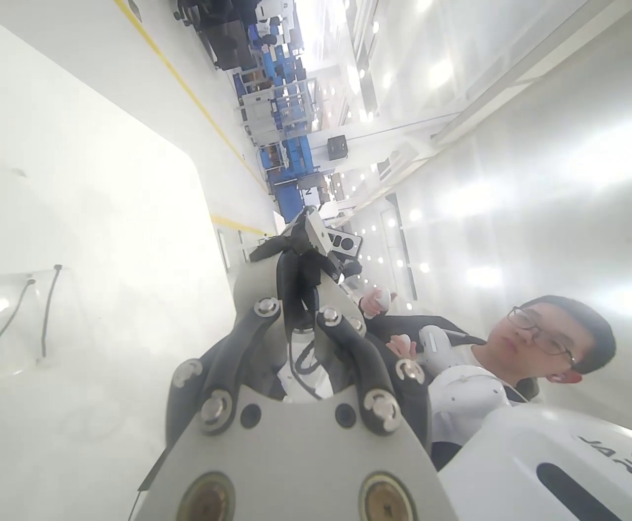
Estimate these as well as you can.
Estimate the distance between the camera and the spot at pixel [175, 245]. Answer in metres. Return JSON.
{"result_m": 0.5}
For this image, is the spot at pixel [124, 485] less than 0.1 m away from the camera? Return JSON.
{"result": false}
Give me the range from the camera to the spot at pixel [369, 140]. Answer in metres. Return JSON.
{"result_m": 5.7}
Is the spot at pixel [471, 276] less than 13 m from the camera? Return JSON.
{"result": true}
